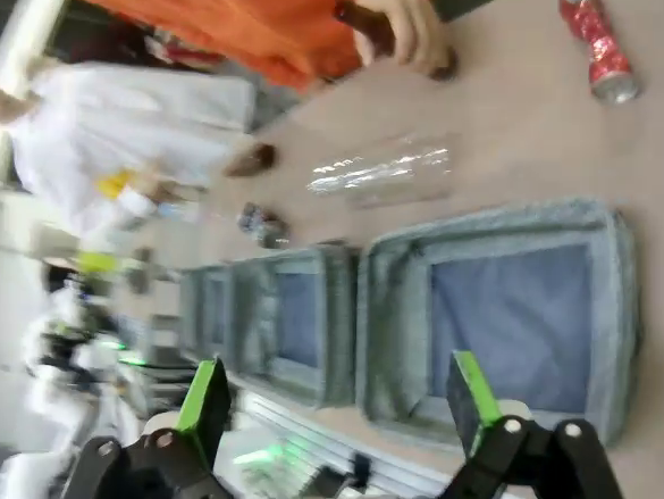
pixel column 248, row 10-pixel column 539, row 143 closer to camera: pixel column 539, row 143
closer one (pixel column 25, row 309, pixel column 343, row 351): pixel column 343, row 351
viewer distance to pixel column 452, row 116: 0.50 m
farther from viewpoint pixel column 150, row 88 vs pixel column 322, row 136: pixel column 150, row 88
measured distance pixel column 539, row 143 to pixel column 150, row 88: 1.12 m
